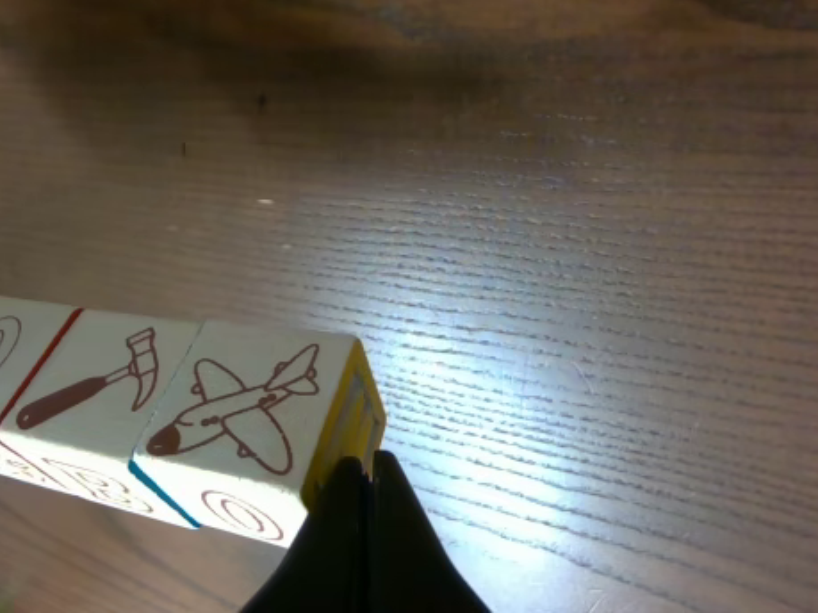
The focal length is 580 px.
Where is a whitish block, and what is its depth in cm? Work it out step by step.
Pixel: (271, 408)
Edge pixels: (218, 525), (314, 333)
Span in the image = √((314 − 218)² + (525 − 333)²) = 215 px
Real span ≈ 3.8 cm
Distance = focal length × real span / span in the image = 580 × 3.8 / 215 = 10.3 cm
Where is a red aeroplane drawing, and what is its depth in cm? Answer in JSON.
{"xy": [232, 414], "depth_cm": 9.4}
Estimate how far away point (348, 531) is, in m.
0.07
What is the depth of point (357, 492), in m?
0.08
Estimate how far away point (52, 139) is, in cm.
23.5
